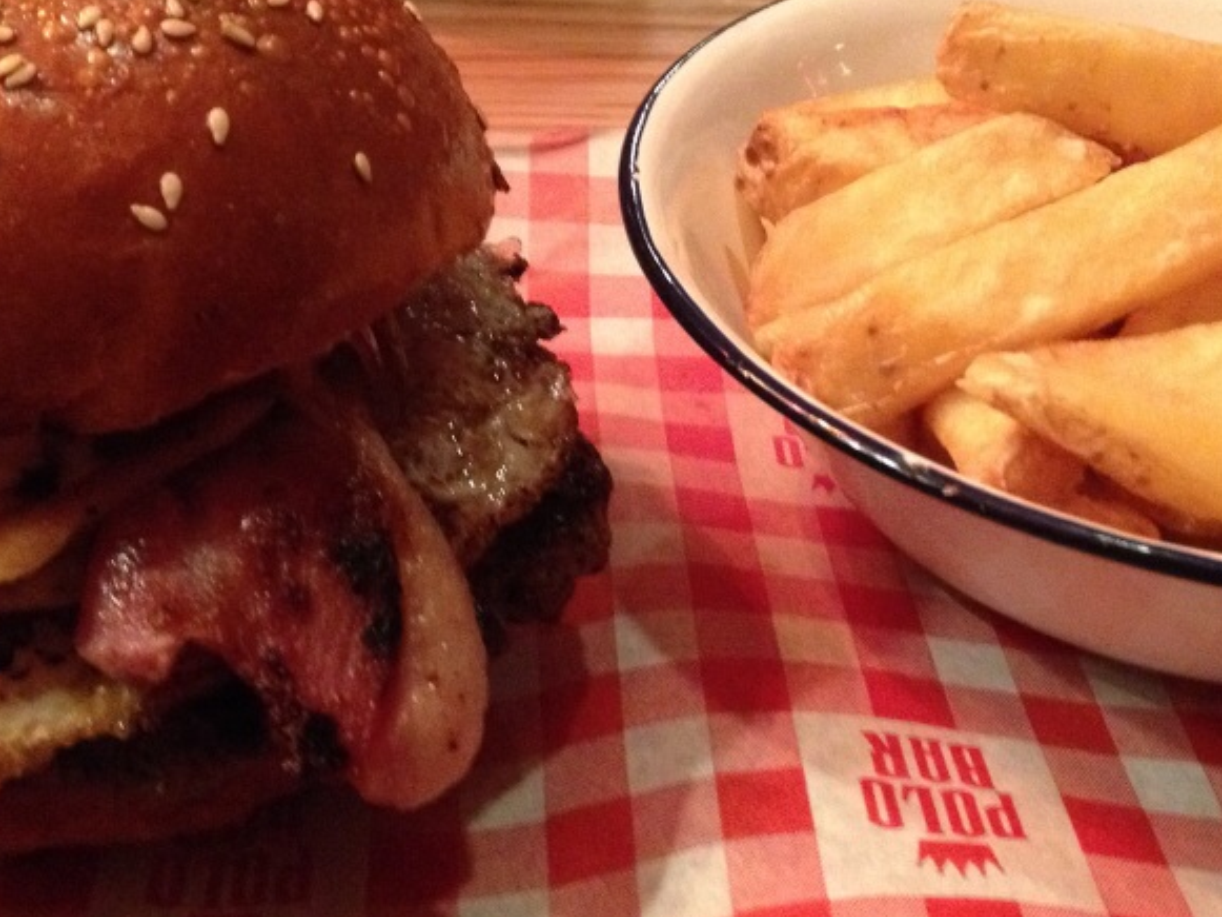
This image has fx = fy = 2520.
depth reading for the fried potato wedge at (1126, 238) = 31 cm.
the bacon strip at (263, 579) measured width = 4 cm.
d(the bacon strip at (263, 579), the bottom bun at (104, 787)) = 3 cm.
